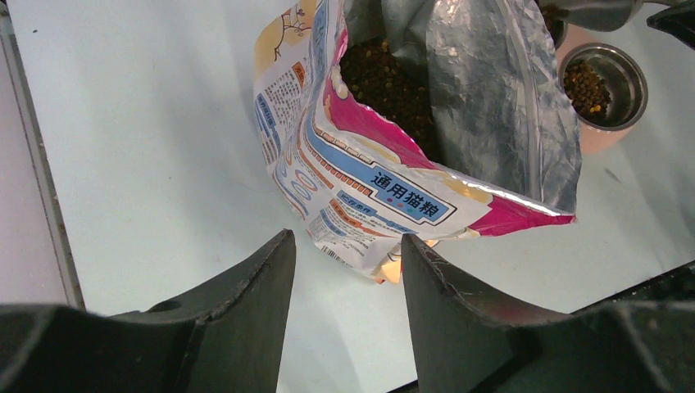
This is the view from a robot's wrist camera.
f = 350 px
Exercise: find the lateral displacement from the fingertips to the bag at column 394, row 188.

Right: 32 mm

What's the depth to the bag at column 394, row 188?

231 mm

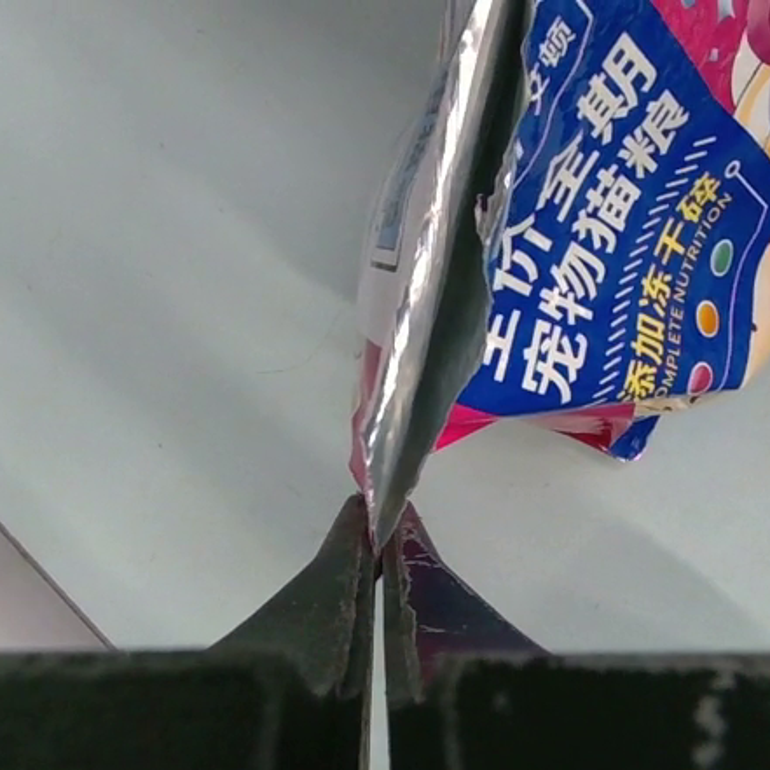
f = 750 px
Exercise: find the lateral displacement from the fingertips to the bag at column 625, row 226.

Right: 66 mm

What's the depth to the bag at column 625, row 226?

202 mm

